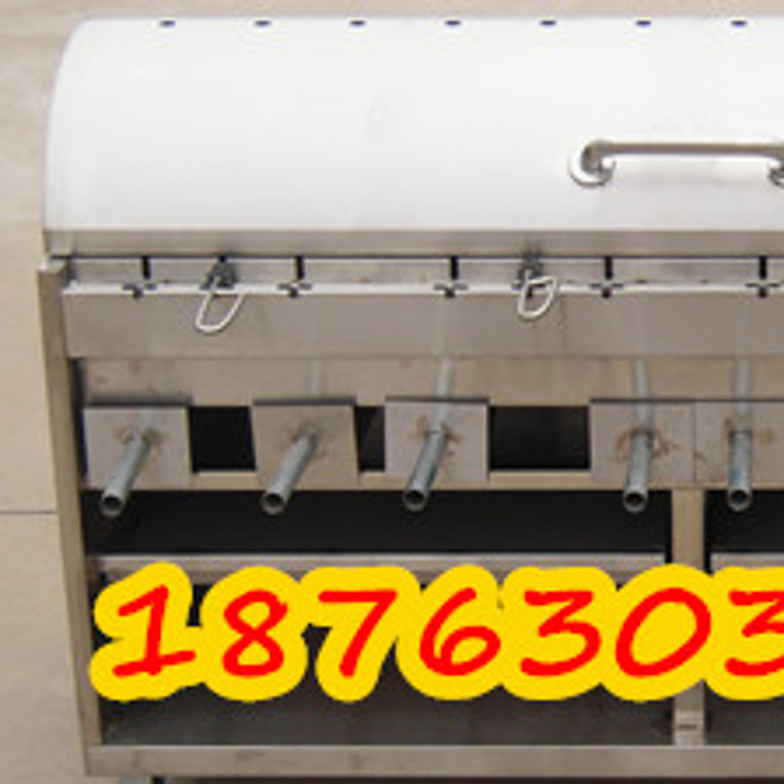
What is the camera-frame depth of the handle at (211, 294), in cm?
290.6
